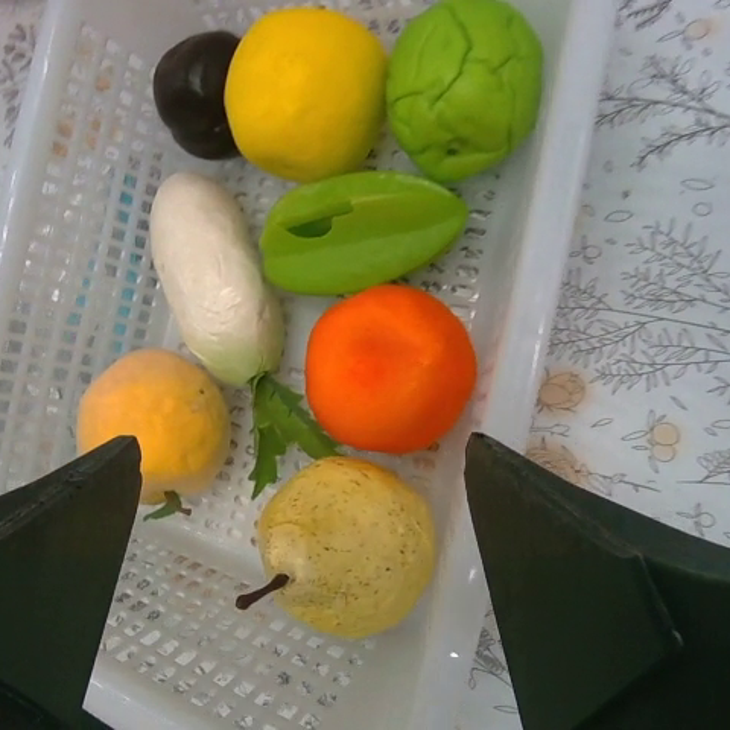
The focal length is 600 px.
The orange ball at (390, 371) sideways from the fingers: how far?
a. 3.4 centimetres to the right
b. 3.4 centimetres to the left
a
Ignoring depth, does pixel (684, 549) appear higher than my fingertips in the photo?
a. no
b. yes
a
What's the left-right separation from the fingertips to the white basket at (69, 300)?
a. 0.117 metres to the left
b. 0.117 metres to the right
a
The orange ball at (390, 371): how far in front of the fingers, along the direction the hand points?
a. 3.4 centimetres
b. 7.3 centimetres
b
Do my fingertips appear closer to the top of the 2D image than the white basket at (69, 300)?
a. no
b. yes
a
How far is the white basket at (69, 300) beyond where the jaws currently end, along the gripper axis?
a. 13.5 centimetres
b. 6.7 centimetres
a
